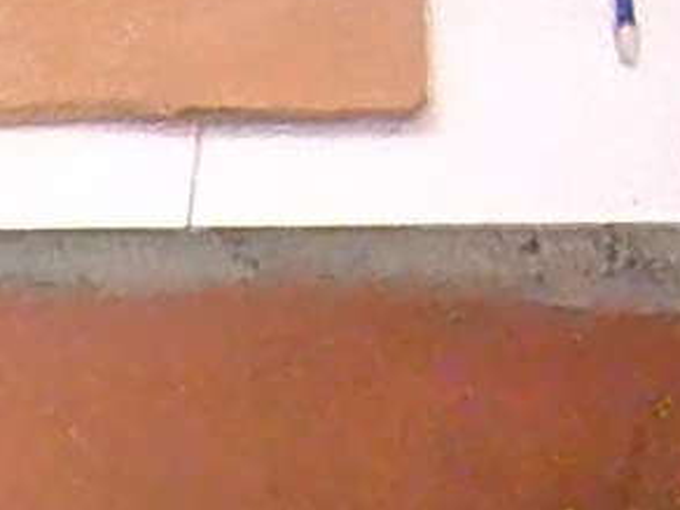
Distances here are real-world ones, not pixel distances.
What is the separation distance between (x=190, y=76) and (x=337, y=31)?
7.8 centimetres

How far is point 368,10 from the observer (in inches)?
27.74

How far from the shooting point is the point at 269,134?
69.8 centimetres

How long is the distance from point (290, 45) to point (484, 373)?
0.666 ft

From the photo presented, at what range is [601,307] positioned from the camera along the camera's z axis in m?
0.721

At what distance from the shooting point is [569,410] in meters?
0.763

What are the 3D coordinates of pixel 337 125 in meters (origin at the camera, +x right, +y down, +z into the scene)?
(-0.001, -0.064, 0.683)

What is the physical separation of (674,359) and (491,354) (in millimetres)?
97

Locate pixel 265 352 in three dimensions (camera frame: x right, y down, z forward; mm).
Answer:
(-40, 51, 747)

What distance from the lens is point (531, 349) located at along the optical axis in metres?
0.741

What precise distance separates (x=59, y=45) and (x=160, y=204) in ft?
0.389

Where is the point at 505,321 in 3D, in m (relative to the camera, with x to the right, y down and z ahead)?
(0.086, 0.034, 0.733)

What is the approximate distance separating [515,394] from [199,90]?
234mm

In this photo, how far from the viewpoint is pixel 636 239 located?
696mm

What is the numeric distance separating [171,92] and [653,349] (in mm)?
285

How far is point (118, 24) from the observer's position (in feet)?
2.394

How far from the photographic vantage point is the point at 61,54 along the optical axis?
0.721m

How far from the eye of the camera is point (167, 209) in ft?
2.179
